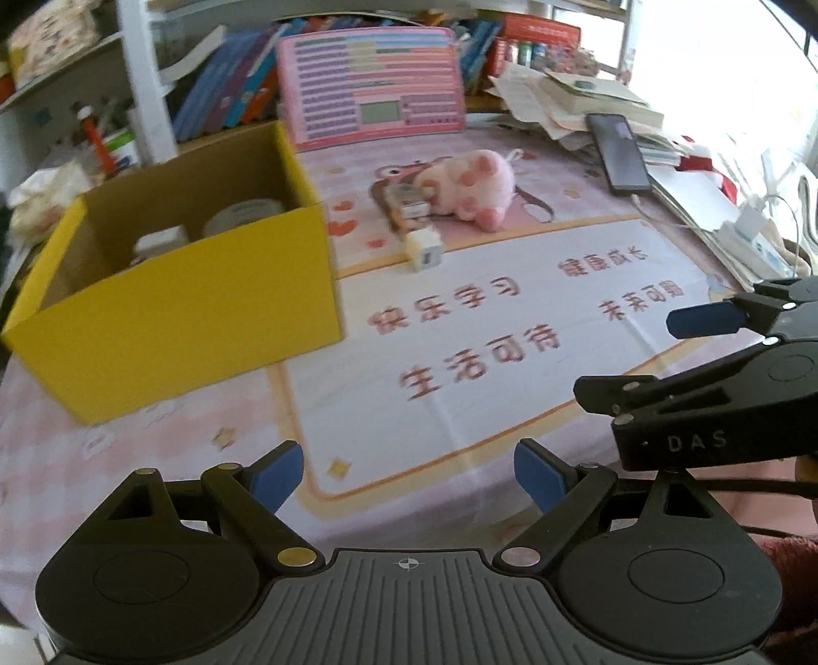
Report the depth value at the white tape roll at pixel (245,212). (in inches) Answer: 13.7 in
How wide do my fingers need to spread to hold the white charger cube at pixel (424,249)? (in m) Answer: 0.035 m
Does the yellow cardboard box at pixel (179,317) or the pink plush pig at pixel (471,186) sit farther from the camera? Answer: the pink plush pig
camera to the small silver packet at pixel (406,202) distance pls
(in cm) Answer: 37.3 cm
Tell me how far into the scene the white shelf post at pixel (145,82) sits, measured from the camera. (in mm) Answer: 365 mm
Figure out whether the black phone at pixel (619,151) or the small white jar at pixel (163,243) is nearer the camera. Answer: the small white jar
